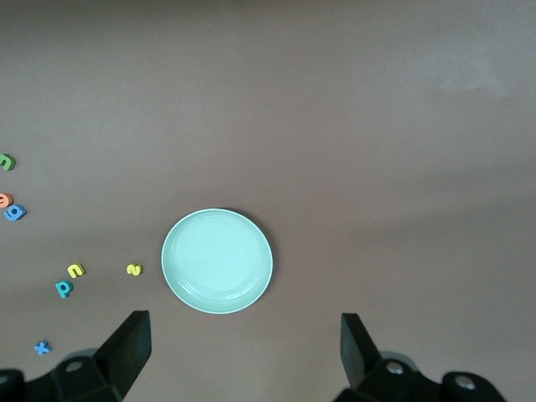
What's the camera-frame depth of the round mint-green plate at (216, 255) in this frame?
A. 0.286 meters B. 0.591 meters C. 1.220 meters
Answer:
B. 0.591 meters
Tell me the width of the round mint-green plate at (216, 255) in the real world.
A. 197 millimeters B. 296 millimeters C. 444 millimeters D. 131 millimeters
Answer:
A. 197 millimeters
